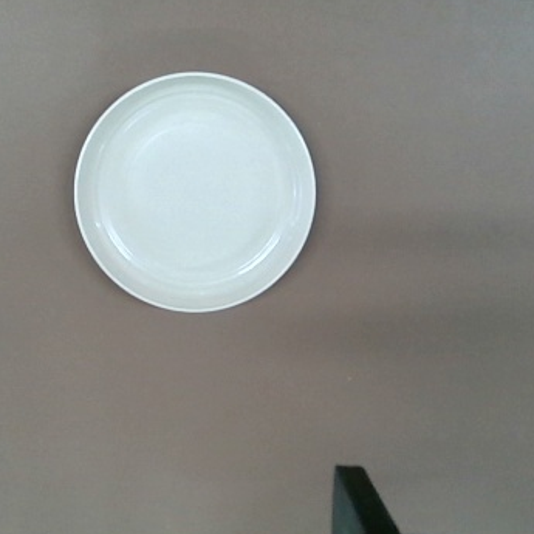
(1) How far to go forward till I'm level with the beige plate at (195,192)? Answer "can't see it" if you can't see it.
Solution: 36 cm
